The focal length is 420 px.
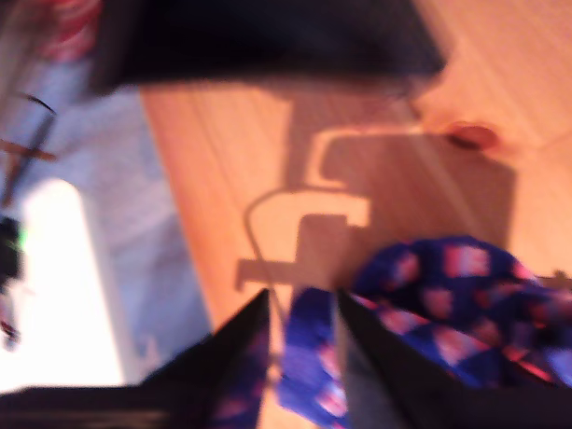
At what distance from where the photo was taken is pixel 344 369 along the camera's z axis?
112 mm

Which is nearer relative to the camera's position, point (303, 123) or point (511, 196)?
point (511, 196)

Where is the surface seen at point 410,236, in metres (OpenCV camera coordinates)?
(0.073, 0.013, 0.250)

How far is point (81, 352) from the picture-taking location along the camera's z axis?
0.32 meters

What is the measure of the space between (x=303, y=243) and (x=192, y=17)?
0.635 ft

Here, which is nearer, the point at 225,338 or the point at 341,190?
the point at 225,338

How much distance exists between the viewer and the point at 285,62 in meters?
0.10

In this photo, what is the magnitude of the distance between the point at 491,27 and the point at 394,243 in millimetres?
145

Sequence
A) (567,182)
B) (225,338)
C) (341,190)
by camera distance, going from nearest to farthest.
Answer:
(225,338) < (567,182) < (341,190)

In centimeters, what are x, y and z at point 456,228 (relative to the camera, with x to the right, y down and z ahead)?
(9.7, 0.8, 24.1)

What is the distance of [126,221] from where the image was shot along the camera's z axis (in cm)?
33.5

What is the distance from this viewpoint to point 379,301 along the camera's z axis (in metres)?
0.22

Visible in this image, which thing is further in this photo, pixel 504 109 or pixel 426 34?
pixel 504 109

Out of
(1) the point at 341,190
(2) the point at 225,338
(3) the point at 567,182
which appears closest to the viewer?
(2) the point at 225,338

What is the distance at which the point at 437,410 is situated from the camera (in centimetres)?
5.9

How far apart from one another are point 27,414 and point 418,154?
0.24 metres

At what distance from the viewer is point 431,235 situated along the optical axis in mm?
245

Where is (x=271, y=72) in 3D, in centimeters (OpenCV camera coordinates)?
(-0.4, -3.4, 10.1)

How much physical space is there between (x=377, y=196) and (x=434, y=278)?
6.6 centimetres

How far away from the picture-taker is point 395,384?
7.9 cm

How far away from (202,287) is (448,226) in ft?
0.54

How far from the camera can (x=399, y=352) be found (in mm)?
91

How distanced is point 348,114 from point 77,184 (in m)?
0.24
